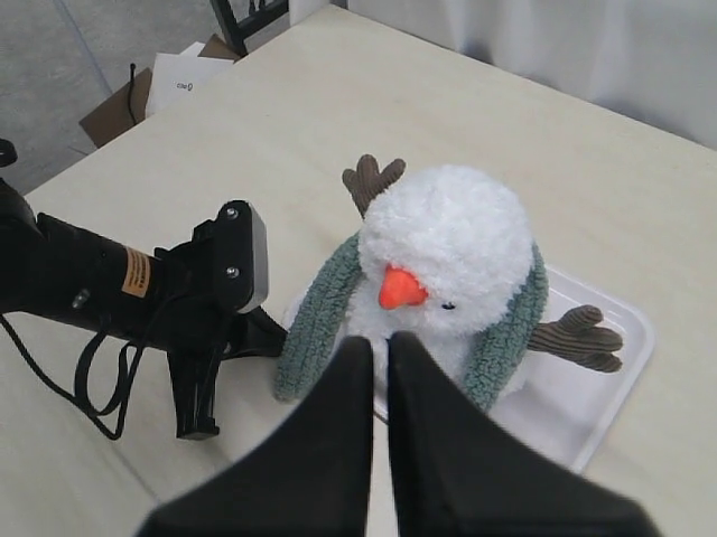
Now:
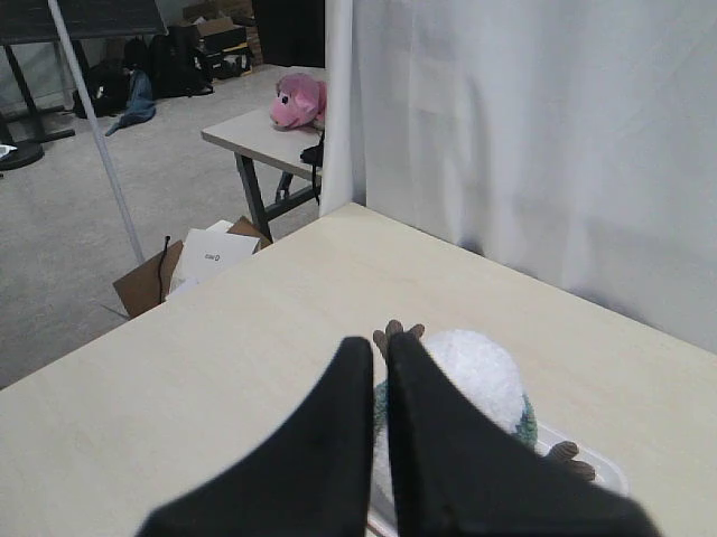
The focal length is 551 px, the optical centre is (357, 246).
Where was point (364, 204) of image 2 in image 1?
[345, 6]
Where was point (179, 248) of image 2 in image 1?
[148, 78]
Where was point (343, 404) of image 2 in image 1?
on the gripper
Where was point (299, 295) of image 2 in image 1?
[268, 127]
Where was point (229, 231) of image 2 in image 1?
[200, 53]
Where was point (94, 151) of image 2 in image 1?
out of view
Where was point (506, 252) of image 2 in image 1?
[521, 57]
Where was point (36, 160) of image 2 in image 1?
out of view
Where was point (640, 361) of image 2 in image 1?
[678, 186]
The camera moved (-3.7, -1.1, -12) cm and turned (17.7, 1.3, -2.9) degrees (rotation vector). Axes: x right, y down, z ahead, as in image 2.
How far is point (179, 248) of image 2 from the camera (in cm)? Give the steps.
Same point in image 1: (148, 78)
Lens distortion: small
With the camera's turn undone = (148, 78) rotated by (-17.7, -1.3, 2.9) degrees = (148, 242)
Parallax in x = 148 - 179 = -31 px
Pixels from centre = 148 - 357 = -209 px
Depth = (focal length × move right - pixels from centre × move ahead) / parallax = (551 × (-3.7) - (-209) × (-12)) / (-31) = (-2038.7 - 2508) / (-31) = -4546.7 / (-31) = 146.7 cm
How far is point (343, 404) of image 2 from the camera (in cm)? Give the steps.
Same point in image 1: it moves with the camera, so can't triangulate
Depth ≈ 8.6 cm
